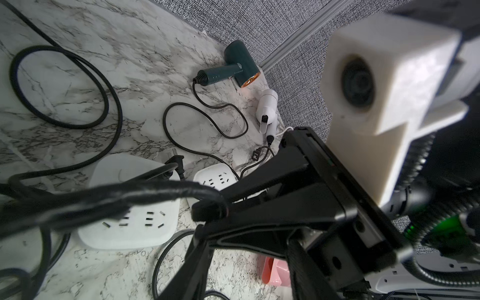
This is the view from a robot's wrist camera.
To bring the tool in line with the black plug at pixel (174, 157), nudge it left.
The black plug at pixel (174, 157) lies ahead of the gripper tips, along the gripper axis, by 155 mm.
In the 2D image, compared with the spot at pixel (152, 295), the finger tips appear higher.
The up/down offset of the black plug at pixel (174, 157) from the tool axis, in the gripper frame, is 30 mm down.
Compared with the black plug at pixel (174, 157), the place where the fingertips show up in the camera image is lower.
